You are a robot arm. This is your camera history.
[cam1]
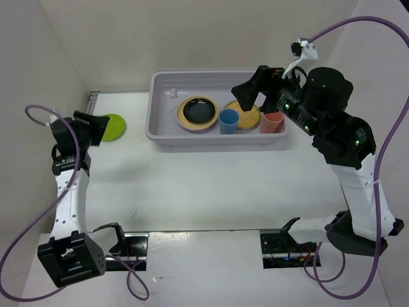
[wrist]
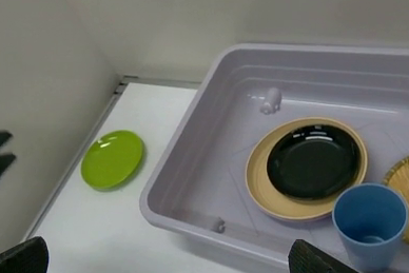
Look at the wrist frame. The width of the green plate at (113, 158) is 151 millimeters.
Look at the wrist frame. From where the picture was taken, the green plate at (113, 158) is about 912 millimeters away.
